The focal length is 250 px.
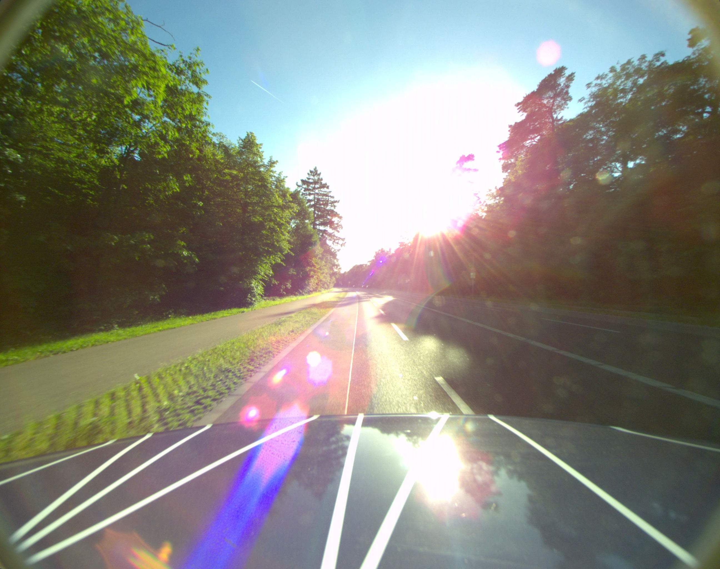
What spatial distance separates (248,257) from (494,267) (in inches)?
1108

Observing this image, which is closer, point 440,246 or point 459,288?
point 459,288

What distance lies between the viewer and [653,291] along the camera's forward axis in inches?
621

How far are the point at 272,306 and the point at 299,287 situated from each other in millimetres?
15896

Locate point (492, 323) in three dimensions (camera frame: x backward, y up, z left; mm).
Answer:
(-9847, -1399, -5107)

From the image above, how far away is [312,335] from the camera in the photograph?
8.87 meters

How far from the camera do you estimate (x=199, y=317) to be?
1290 cm

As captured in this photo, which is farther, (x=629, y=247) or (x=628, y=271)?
(x=629, y=247)

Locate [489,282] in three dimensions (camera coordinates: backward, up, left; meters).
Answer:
(-32.38, 0.55, -16.39)

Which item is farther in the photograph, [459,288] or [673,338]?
[459,288]

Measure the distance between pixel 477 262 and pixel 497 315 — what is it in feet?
84.2

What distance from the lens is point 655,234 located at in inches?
506

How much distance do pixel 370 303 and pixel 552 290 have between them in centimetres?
1559

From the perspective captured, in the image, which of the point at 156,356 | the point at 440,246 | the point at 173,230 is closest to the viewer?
the point at 156,356

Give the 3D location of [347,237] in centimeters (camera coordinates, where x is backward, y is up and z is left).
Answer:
(-6015, 1170, 342)

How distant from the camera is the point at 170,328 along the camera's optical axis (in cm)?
1007

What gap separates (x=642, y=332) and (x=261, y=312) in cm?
1679

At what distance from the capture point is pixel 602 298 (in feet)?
60.8

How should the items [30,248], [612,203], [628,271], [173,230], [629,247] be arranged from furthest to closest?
[629,247] → [612,203] → [628,271] → [173,230] → [30,248]

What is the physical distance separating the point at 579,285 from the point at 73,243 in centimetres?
2637

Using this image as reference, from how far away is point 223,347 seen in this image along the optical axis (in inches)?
269

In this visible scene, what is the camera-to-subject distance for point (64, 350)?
259 inches

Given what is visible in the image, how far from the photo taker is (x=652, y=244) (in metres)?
13.4
